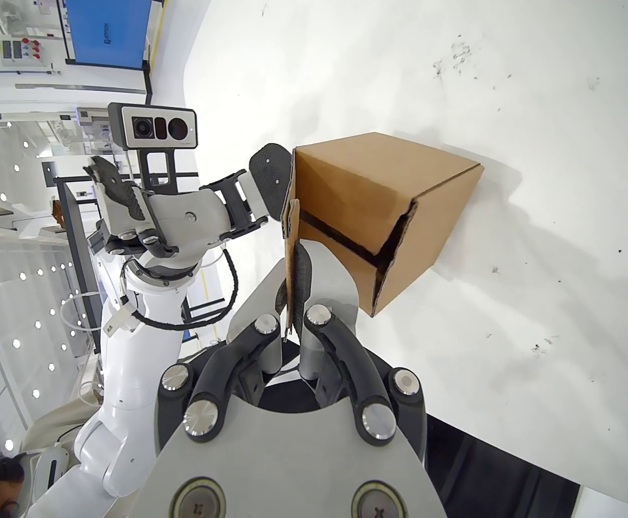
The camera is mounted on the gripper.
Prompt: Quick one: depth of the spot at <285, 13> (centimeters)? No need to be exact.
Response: 25

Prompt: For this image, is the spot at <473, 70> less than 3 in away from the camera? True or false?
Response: false

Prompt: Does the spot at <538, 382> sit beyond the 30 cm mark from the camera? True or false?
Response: false

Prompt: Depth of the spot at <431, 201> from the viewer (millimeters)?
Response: 109

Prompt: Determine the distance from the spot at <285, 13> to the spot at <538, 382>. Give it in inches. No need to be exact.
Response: 16

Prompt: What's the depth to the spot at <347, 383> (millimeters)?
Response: 69

